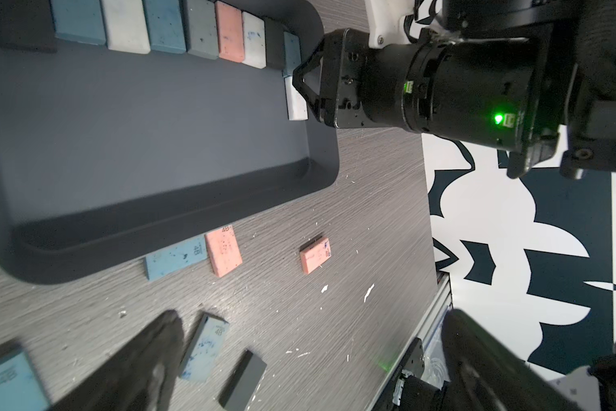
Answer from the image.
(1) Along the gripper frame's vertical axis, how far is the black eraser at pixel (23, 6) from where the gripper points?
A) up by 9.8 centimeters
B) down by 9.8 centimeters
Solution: A) up by 9.8 centimeters
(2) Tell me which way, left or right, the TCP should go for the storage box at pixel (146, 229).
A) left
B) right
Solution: A) left
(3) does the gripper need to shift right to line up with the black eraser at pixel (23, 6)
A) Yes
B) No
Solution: B) No
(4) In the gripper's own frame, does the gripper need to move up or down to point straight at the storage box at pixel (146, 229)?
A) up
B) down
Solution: B) down
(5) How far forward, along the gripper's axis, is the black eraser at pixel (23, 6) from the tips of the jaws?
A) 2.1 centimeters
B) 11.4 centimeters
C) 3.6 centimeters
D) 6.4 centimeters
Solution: B) 11.4 centimeters
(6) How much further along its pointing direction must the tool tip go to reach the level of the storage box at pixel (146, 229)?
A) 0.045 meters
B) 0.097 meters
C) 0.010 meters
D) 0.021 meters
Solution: B) 0.097 meters
